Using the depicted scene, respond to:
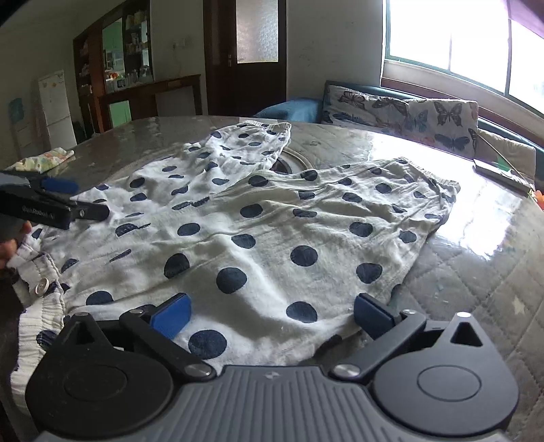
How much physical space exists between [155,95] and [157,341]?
3.02 m

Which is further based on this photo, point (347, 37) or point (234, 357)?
point (347, 37)

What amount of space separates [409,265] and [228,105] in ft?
8.73

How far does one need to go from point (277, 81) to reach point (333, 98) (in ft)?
2.34

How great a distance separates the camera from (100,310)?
130 millimetres

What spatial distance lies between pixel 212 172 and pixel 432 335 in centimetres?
28.4

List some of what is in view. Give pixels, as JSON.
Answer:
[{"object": "folded patterned cloth", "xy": [41, 160]}]

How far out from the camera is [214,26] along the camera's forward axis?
176.6 centimetres

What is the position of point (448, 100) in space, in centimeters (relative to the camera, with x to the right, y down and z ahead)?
(117.2, -90.7, 119.3)

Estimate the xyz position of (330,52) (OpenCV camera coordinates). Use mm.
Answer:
(443, -1416, 1523)

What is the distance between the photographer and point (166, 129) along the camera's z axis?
1.782 feet

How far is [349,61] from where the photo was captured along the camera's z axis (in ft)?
4.95

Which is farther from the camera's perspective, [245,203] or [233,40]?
[233,40]

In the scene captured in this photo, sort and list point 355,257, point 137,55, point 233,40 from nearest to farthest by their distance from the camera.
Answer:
point 355,257
point 233,40
point 137,55

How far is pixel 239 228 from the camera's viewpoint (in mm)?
212

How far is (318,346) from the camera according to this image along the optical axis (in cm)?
12.3

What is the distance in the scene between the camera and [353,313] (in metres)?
0.14

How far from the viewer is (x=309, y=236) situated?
0.20 meters
